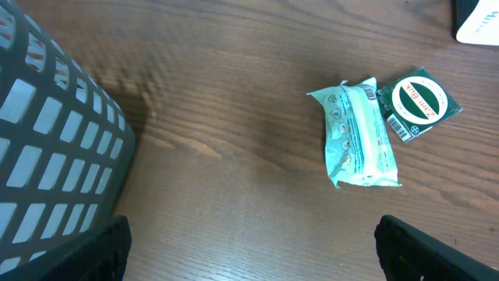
Looking at the image, is the pale green packet located at (361, 164) situated on the gripper's left or right? Reply in plain English. The pale green packet located at (361, 164)? right.
Teleop check — nudging the hand 6 centimeters forward, would it still be short of the pale green packet located at (361, 164)? yes
